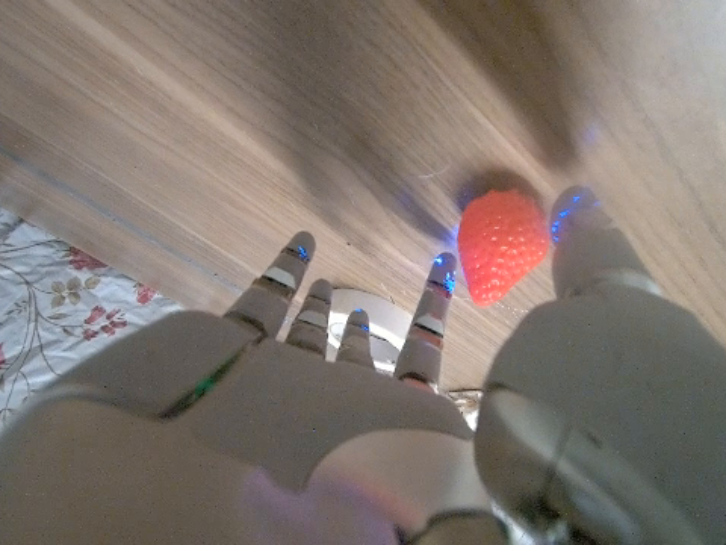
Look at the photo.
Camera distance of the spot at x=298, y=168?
About 0.203 m

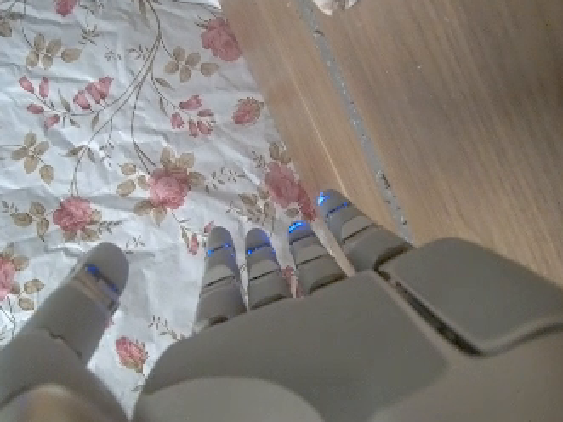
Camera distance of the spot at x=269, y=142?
About 0.533 m

